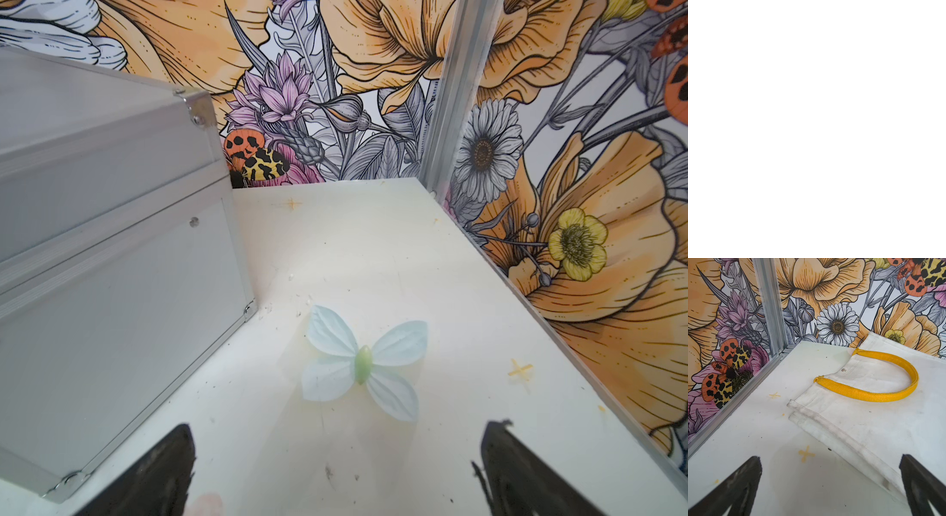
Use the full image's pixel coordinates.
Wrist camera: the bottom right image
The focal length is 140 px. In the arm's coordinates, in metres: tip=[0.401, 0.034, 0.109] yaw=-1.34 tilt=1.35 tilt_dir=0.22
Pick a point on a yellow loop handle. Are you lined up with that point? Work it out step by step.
Yellow loop handle: at (876, 394)
Spot straight below the gripper: (830, 507)
Gap right in the image ≈ 0.071 m
Gap up in the image ≈ 0.124 m
Image right, in the arm's axes = (cos(yaw), sin(yaw)) = (cos(-1.34), sin(-1.34)) = (0.229, -0.973)
Image up, in the arm's axes = (-sin(yaw), cos(yaw)) = (0.973, 0.229)
Move = gap right × image right + gap up × image up = 0.071 × (0.229, -0.973) + 0.124 × (0.973, 0.229) = (0.137, -0.041) m
New position = tip + move = (0.401, 0.034) + (0.137, -0.041) = (0.538, -0.007) m
Length of the move = √(0.137² + (-0.041)²) = 0.143 m
Lined up (within 0.02 m)? 0.143 ≥ 0.02, so no
